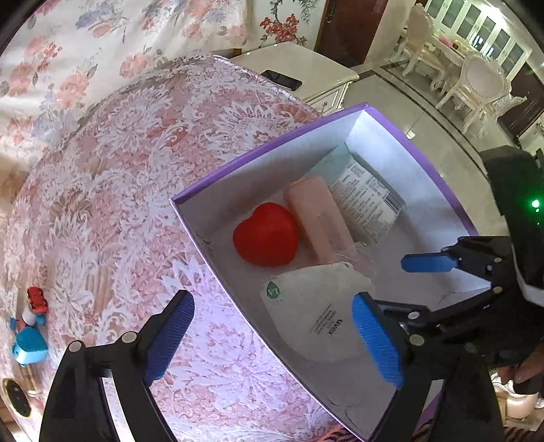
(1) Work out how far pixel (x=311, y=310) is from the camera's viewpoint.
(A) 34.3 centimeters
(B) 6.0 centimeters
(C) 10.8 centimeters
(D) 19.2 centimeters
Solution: D
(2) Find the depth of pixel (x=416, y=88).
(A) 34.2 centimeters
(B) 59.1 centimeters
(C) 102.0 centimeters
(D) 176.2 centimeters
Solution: D
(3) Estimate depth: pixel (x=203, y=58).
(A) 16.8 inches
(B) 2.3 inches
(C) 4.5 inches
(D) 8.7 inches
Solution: A
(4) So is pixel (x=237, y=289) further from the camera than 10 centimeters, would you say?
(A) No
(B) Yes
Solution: B
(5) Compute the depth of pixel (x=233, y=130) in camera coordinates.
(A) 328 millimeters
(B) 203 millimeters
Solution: A
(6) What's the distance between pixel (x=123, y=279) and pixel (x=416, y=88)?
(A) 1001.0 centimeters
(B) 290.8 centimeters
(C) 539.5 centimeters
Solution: B
